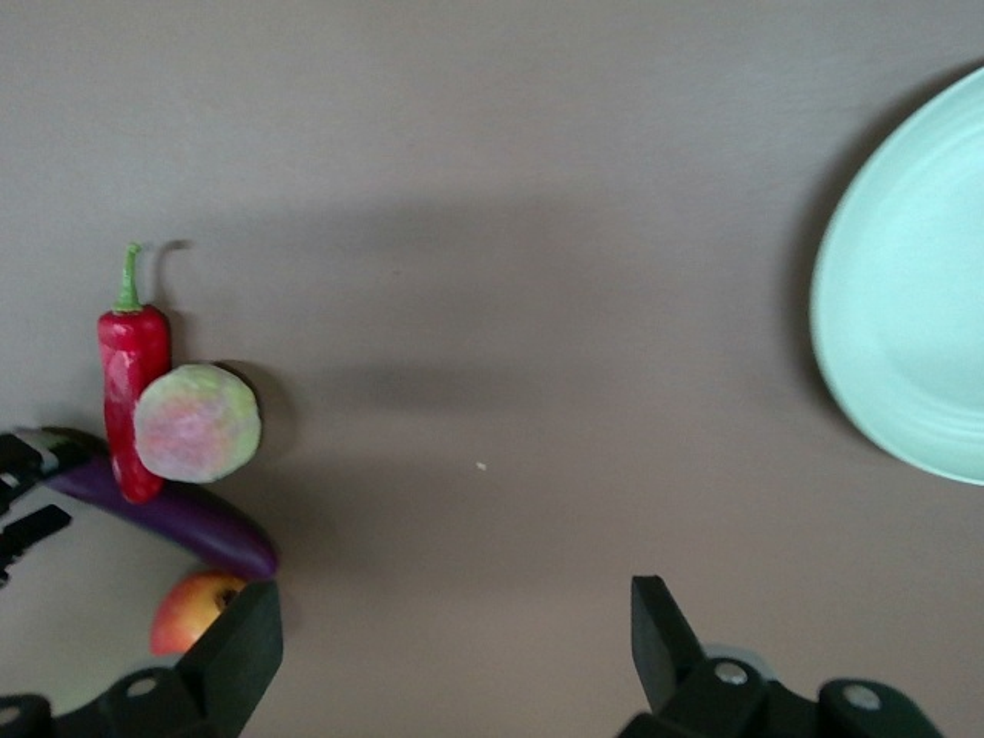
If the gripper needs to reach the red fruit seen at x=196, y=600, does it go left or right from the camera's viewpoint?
left
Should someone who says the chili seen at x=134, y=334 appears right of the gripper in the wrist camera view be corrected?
yes
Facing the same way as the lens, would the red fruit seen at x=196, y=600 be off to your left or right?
left
